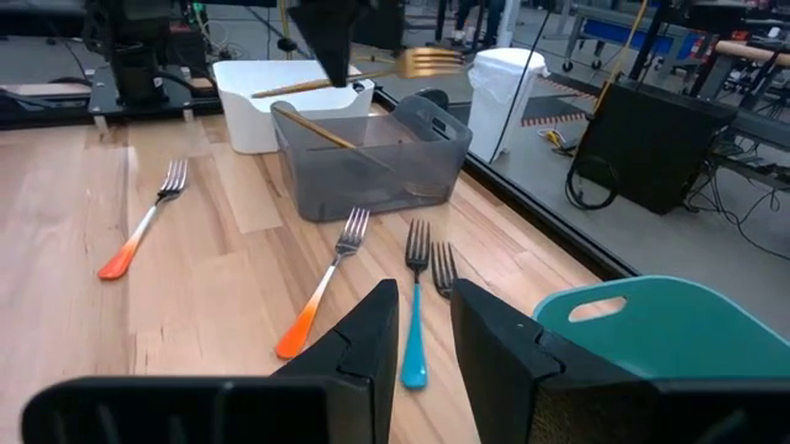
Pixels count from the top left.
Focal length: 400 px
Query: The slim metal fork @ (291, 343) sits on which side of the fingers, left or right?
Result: Left.
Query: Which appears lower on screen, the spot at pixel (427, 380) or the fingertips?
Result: The spot at pixel (427, 380).
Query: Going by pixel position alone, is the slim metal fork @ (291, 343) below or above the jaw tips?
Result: Below.
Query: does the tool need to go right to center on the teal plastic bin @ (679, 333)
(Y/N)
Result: Y.
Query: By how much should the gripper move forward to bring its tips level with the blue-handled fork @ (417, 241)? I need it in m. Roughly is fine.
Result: 0.27 m.
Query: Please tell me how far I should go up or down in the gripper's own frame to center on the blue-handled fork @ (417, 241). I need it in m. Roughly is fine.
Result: Down by 0.10 m.
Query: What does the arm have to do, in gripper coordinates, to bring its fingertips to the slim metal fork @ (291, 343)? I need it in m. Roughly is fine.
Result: Left by 0.08 m, then down by 0.12 m, then forward by 0.14 m.
